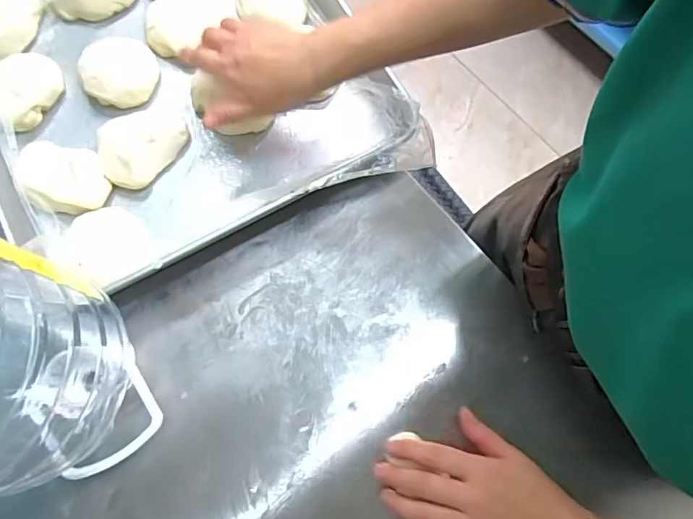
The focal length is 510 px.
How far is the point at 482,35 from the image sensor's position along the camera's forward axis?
15.97 inches

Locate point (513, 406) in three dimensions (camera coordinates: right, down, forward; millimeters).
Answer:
(154, 136, 470)

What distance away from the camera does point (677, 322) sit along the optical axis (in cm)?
23.4

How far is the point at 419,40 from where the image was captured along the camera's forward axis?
403 millimetres

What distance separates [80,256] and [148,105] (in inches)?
7.17

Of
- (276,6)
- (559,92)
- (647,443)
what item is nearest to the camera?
(647,443)

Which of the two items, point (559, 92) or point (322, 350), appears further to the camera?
point (559, 92)

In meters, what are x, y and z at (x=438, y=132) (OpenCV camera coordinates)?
(0.271, -0.375, 1.508)

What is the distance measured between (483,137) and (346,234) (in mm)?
1141

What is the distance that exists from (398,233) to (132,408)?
0.291 m

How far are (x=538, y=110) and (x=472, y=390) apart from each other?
50.20 inches

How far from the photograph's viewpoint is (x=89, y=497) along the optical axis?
0.451 metres

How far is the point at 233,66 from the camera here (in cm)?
45.2

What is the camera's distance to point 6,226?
0.483m

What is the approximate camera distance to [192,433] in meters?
0.465

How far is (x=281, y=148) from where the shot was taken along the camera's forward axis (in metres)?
0.537

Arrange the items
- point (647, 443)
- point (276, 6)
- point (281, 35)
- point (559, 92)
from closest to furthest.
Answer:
point (647, 443), point (281, 35), point (276, 6), point (559, 92)

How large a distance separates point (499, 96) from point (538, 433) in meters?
1.246

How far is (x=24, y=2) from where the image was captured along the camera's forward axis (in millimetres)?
596

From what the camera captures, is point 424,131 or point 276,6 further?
point 276,6

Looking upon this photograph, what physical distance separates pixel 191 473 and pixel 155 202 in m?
0.266

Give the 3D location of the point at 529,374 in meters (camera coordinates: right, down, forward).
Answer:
(0.170, 0.107, 0.475)

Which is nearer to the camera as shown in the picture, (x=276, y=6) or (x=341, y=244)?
(x=341, y=244)
